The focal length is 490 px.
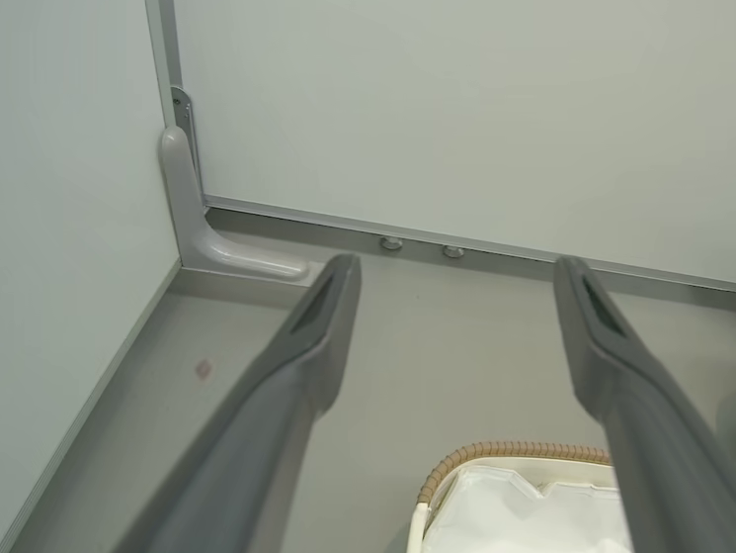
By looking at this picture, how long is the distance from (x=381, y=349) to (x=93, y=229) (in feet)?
1.20

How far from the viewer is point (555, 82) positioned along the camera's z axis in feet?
1.80

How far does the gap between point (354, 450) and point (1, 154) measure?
0.42 m

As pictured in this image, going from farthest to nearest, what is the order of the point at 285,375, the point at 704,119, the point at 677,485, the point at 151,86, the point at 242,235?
the point at 242,235 > the point at 704,119 > the point at 151,86 > the point at 285,375 > the point at 677,485

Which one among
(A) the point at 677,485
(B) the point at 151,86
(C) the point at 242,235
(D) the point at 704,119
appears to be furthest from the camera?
(C) the point at 242,235

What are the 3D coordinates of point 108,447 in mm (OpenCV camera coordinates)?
(-268, 178, 549)

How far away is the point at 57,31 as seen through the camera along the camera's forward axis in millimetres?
345

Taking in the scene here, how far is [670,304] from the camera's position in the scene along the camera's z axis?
0.78 metres

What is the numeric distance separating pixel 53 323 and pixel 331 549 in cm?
32.0

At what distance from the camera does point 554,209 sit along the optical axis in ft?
2.21

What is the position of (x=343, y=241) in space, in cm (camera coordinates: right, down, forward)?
(-3.7, -5.9, 81.2)

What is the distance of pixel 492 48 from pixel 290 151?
29.7cm

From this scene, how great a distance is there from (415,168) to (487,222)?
141mm

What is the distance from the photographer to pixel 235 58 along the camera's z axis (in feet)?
1.92

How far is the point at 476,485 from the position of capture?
411 mm

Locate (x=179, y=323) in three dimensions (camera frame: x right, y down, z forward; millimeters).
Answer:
(-241, 60, 669)

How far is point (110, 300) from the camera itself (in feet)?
1.61

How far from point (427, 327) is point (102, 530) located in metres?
0.42

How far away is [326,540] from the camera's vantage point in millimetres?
495

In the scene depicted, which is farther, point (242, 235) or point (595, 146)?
point (242, 235)

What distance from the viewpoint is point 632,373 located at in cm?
7.0

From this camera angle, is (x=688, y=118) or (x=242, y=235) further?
(x=242, y=235)
